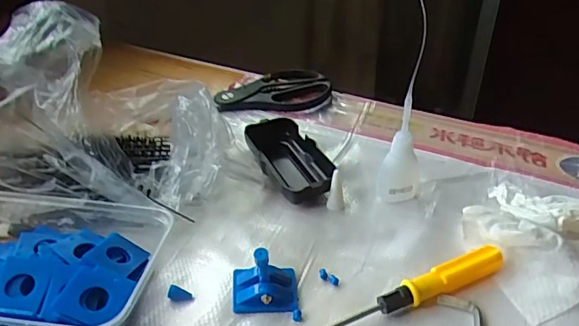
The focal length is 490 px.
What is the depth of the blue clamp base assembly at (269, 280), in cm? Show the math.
Edge pixels: (232, 280), (296, 280)
Physical size across the view ≈ 4.4 cm
Apparent size = 296 - 232 = 64 px
Distance from the camera = focal length · physical size / apparent size = 490 · 4.4 / 64 = 33.7 cm
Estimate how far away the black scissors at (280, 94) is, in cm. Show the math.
Edge pixels: (214, 95), (332, 96)
Physical size across the view ≈ 13.8 cm
Apparent size = √((332 - 214)² + (96 - 95)²) = 118 px
Distance from the camera = focal length · physical size / apparent size = 490 · 13.8 / 118 = 57.3 cm
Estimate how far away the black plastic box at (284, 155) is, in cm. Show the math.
Edge pixels: (258, 122), (322, 194)
Physical size across the view ≈ 8.8 cm
Apparent size = √((322 - 258)² + (194 - 122)²) = 96 px
Distance from the camera = focal length · physical size / apparent size = 490 · 8.8 / 96 = 44.9 cm
